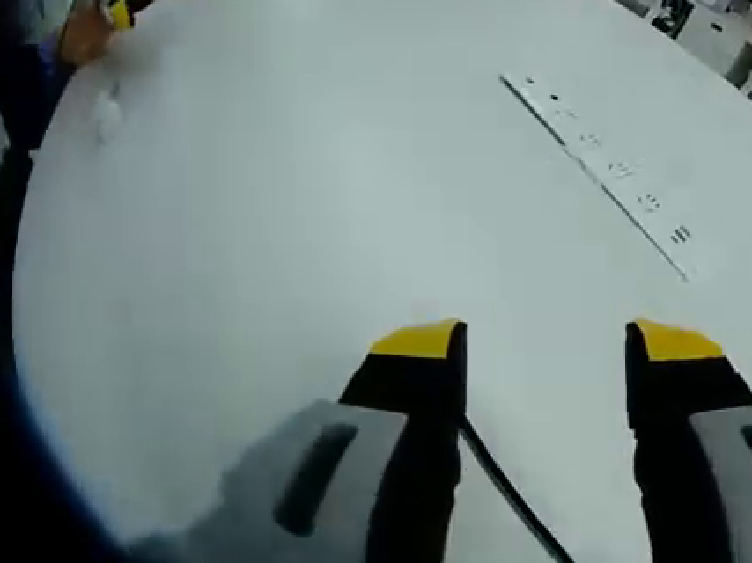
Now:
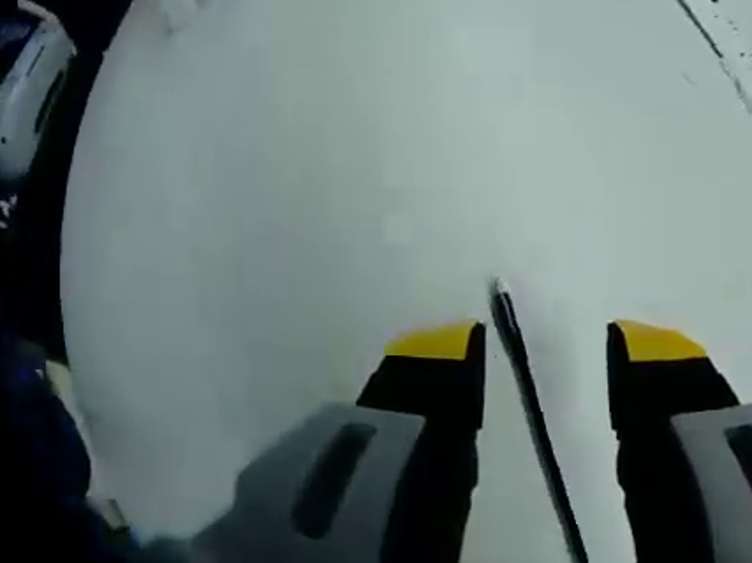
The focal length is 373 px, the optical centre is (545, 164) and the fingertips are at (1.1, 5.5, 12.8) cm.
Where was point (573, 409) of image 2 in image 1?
[499, 445]
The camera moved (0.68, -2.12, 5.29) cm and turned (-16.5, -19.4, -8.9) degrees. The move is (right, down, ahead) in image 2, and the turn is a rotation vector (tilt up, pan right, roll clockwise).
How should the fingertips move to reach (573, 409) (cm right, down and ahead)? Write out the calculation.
In image 1: (499, 445)
Lens distortion: too large to triangulate
Estimated depth ≈ 14.1 cm
Right of the camera ≈ 1.3 cm
Down from the camera ≈ 11.0 cm
From the fingertips = (right, down, depth) - fingertips = (1.3, 11.0, 14.1) - (1.1, 5.5, 12.8) = (0.2, 5.5, 1.3) cm
Between the fingers? no
